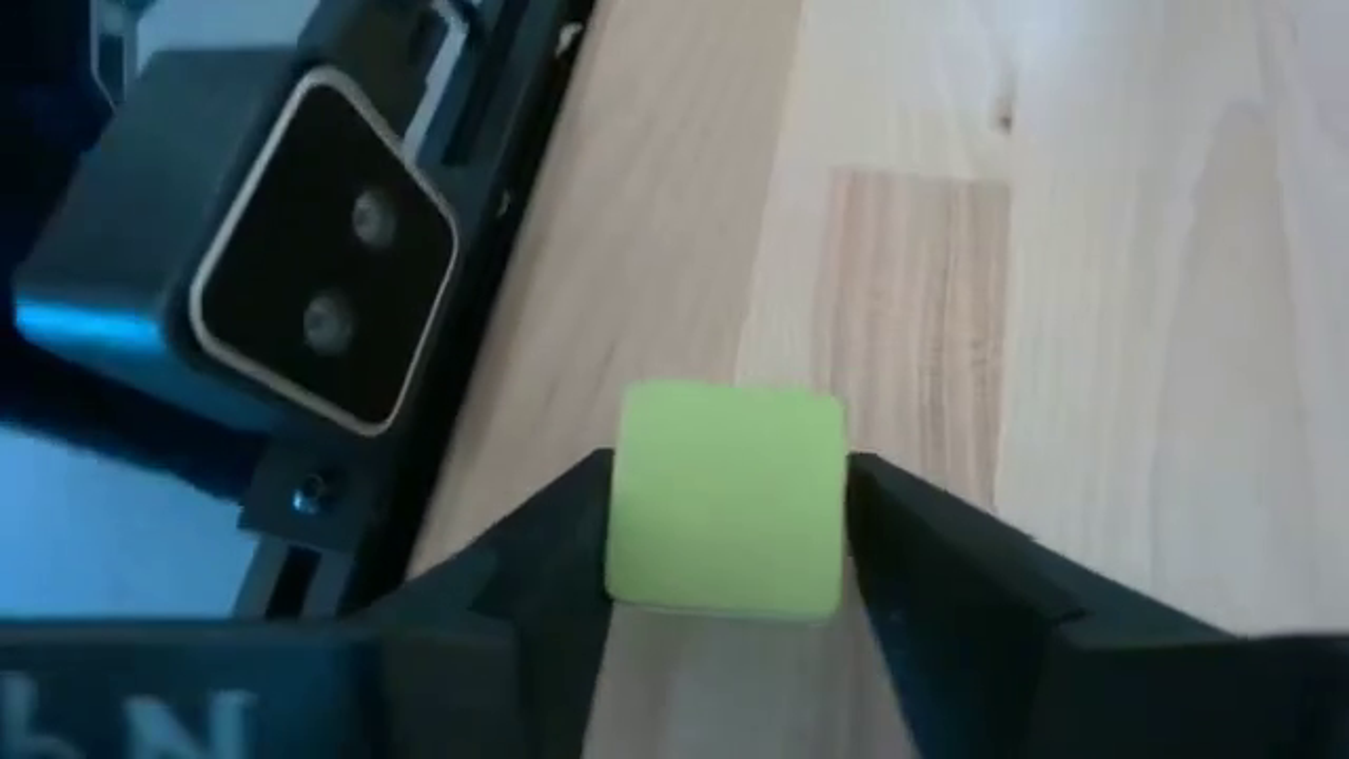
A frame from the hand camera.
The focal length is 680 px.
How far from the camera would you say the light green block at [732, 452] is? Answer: 8 centimeters.
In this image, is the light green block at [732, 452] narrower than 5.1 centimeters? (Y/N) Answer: Y.
